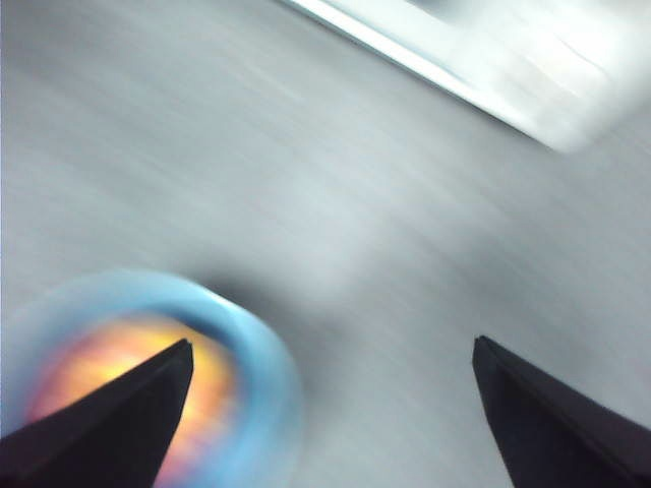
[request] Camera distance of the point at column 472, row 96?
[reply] 0.287m
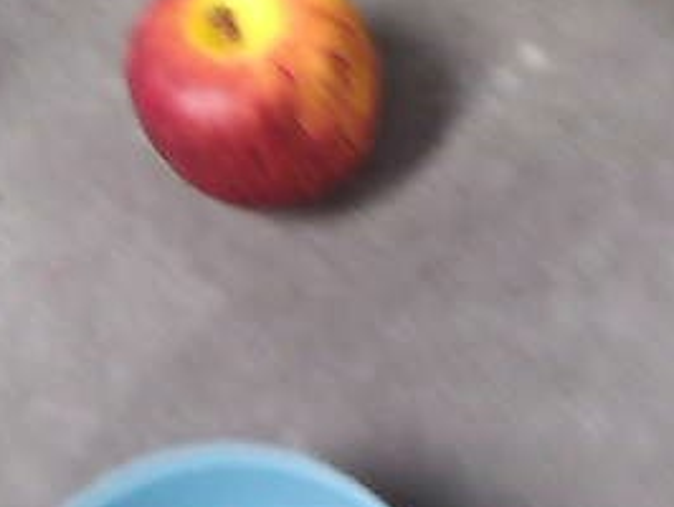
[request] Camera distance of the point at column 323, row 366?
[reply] 0.336m
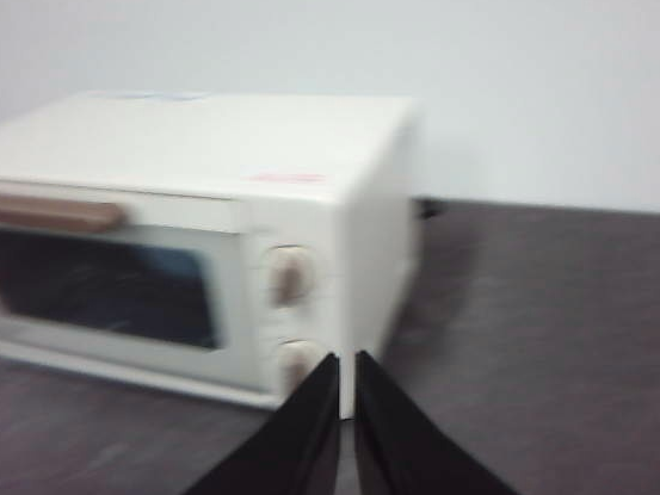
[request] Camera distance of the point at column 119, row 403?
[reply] 0.466m
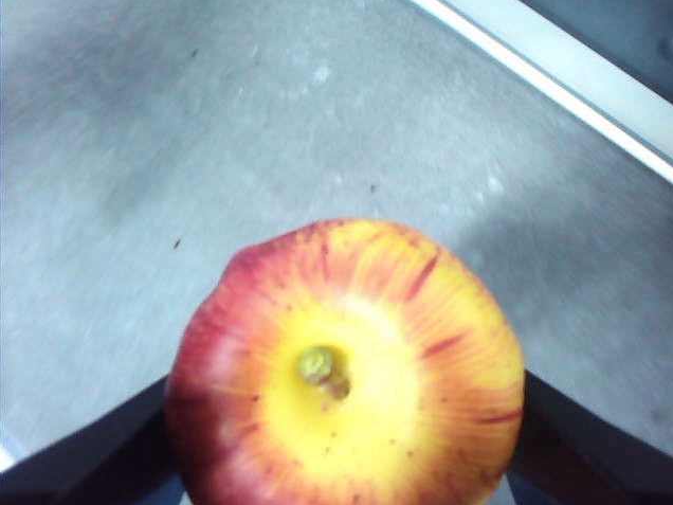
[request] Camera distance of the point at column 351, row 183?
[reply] 0.280m
